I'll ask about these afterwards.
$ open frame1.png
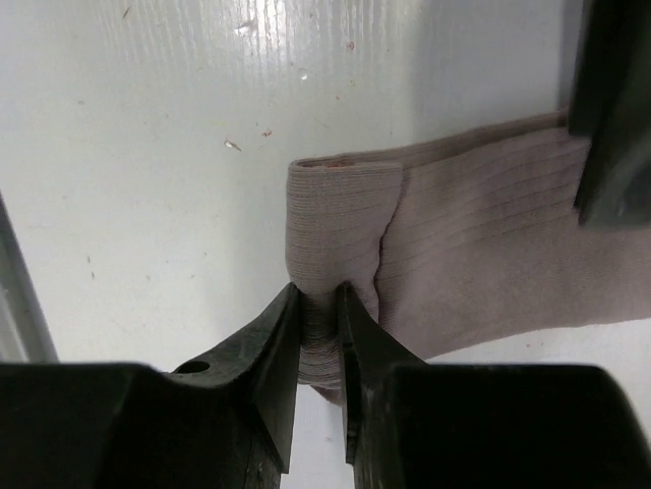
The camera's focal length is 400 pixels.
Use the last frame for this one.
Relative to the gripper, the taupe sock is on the right.
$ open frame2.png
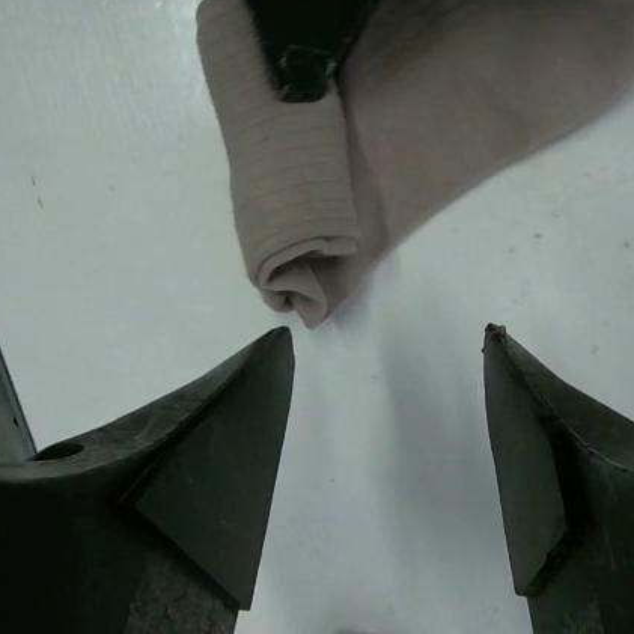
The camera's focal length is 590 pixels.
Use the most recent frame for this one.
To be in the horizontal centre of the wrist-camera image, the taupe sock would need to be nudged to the left.
